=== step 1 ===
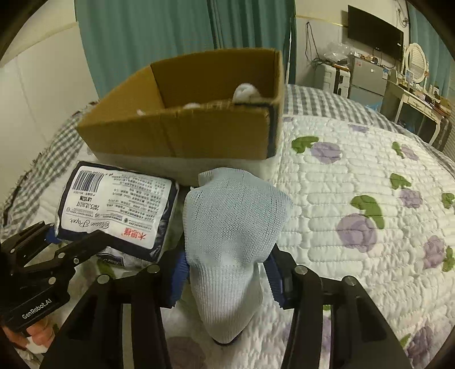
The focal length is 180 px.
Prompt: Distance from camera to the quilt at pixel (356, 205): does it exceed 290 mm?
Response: no

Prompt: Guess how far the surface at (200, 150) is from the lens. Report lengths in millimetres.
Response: 131

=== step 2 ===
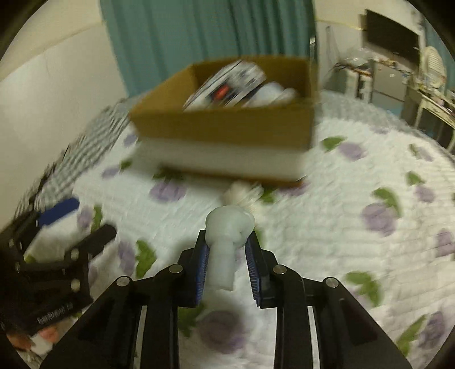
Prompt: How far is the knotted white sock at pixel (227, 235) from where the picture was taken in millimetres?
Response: 98

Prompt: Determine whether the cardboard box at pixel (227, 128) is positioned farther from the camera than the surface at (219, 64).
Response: no

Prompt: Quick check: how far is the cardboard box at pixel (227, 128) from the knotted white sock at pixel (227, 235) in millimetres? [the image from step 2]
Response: 103

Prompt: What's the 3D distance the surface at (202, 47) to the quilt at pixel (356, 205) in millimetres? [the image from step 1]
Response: 1878

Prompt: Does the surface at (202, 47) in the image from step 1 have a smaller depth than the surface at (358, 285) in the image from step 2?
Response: no

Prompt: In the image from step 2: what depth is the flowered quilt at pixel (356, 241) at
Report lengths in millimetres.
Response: 137

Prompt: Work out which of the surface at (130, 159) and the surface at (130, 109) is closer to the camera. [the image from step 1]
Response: surface at (130, 159)

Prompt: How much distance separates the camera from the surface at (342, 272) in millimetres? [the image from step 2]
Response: 125

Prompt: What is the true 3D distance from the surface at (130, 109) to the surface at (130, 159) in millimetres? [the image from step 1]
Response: 123

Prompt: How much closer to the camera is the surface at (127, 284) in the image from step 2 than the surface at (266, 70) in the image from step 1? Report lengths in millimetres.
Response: 153

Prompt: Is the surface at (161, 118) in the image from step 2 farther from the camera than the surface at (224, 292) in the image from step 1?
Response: yes

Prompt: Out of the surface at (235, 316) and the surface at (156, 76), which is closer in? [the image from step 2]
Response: surface at (235, 316)

